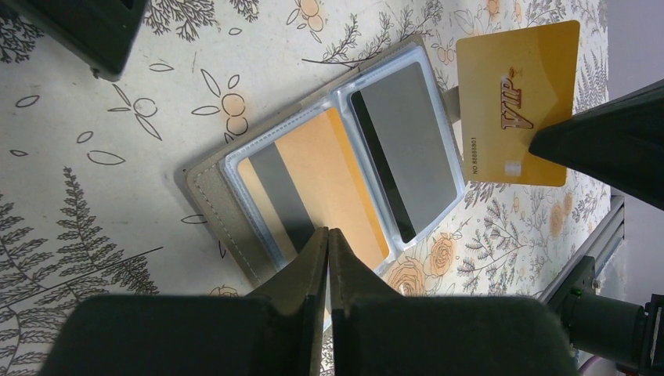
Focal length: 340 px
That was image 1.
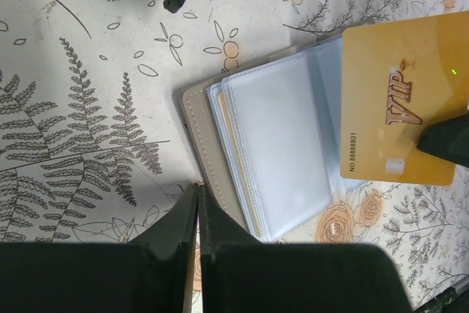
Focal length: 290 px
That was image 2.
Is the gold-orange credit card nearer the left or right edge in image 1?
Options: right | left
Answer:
right
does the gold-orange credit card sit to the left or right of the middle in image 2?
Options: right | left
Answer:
right
